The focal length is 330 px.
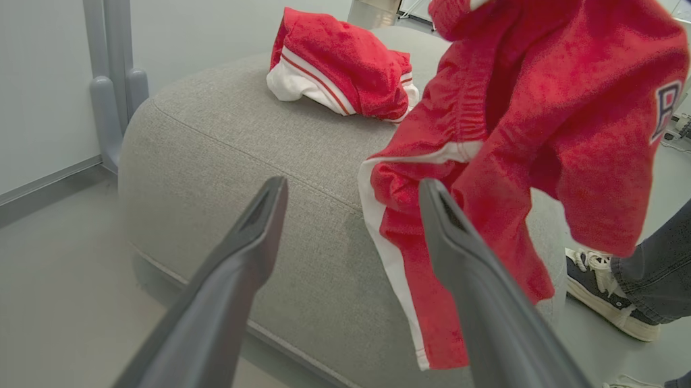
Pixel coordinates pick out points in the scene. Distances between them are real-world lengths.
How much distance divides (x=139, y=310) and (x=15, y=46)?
0.42 m

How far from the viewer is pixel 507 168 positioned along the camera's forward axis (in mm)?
155

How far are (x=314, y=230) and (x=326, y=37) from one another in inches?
7.87

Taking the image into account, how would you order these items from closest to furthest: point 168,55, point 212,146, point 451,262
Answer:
1. point 451,262
2. point 212,146
3. point 168,55

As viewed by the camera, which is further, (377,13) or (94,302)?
(377,13)

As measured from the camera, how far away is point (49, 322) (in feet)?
1.49

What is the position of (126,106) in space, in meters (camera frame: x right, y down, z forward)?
(-0.425, -0.171, 0.618)

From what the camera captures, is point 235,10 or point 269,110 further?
point 235,10

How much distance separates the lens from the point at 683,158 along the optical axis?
244.3cm

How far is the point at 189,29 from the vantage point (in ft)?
2.19

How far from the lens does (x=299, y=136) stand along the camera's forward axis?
35.7 centimetres

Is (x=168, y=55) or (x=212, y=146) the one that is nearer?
(x=212, y=146)

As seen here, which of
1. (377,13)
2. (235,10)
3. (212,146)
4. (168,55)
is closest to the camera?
(212,146)

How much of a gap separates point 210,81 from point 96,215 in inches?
15.83

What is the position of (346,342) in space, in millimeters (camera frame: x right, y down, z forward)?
(2, 158, 361)

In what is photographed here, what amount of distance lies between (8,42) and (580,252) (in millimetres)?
1147

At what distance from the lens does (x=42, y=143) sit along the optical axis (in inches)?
20.33

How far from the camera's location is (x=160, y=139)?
0.36 meters

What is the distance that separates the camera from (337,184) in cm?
32.9

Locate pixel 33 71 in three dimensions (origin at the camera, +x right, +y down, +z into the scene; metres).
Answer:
(-0.463, -0.181, 0.454)

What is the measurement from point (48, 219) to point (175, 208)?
38.9cm

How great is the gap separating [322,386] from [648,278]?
651 mm

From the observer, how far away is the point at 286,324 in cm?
39.2
